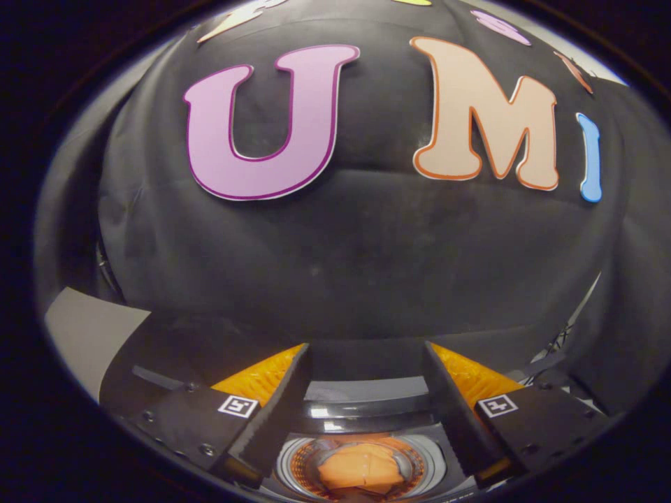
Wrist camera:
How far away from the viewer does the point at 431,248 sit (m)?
0.34
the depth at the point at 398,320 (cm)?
41
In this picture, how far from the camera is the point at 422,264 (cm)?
35
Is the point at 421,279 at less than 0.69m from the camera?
Yes.
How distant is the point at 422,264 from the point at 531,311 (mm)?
358
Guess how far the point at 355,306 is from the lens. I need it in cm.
40
